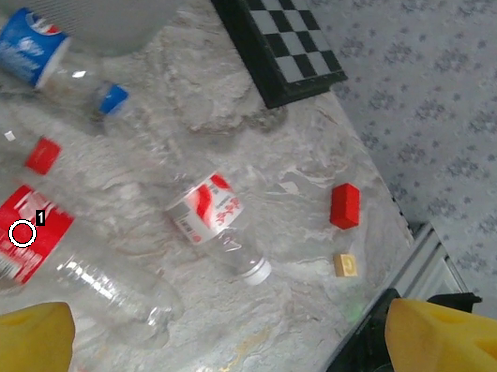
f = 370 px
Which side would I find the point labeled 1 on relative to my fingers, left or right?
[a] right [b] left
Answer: [b]
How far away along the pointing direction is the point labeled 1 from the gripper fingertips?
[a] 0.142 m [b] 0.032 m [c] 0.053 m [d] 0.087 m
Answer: [a]
